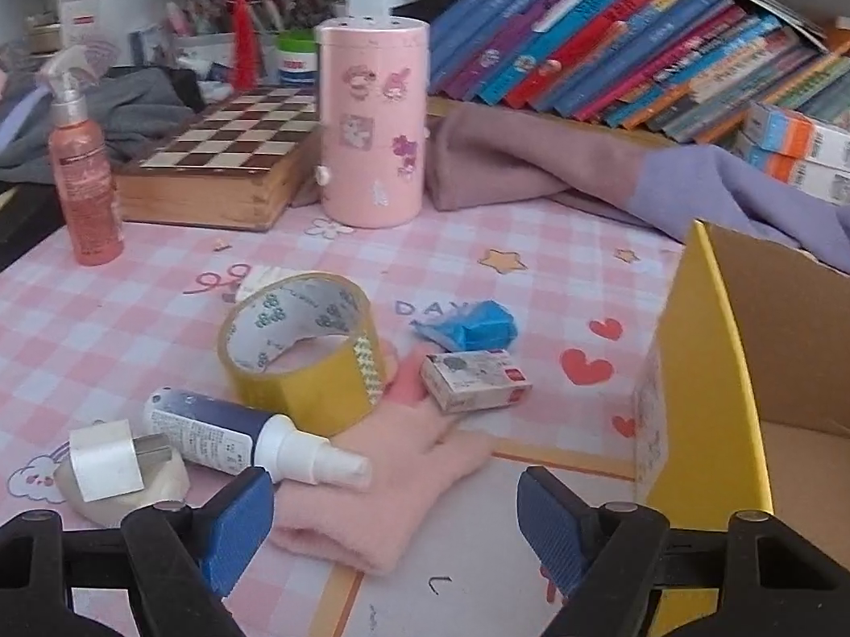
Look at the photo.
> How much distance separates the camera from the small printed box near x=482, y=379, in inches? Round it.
Maybe 13 in.
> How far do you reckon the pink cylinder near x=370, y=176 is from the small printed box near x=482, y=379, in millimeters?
Estimated: 216 mm.
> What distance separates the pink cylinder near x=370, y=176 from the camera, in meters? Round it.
Depth: 0.46 m.
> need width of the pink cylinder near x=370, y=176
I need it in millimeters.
It measures about 81 mm.
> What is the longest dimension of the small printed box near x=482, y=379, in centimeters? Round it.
close to 6 cm
